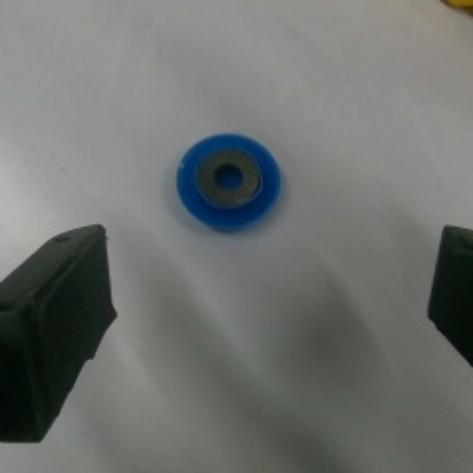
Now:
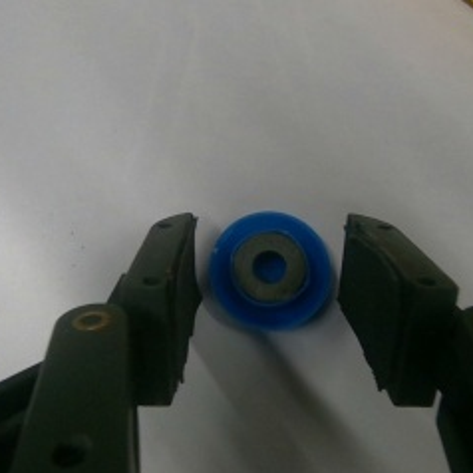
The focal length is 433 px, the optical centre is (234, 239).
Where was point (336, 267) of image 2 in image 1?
[286, 176]
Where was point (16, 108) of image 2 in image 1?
out of view
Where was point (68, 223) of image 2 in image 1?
[49, 148]
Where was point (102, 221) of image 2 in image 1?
[80, 146]
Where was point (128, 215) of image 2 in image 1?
[103, 141]
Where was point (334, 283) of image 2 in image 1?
[284, 194]
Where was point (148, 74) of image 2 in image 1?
[118, 22]
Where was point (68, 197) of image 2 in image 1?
[48, 126]
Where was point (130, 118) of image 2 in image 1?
[102, 59]
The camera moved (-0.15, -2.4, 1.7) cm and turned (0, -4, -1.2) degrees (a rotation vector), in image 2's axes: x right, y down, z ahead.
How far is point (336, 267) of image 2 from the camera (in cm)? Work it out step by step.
In image 1: (286, 176)
Lens distortion: small
With the camera's turn undone = (286, 176) rotated by (0, 4, 1.2) degrees = (318, 177)
Parallax in y = 177 − 267 = -90 px
Pixels from centre = 177 − 239 = -62 px
Depth = (focal length × move down − pixels from centre × move ahead) / parallax = (433 × (-2.4) − (-62) × 1.7) / (-90) = (-1039.2 − (-105.4)) / (-90) = -933.8 / (-90) = 10.4 cm
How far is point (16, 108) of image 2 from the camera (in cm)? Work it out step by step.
In image 1: out of view, so can't triangulate
Depth ≈ 12.6 cm
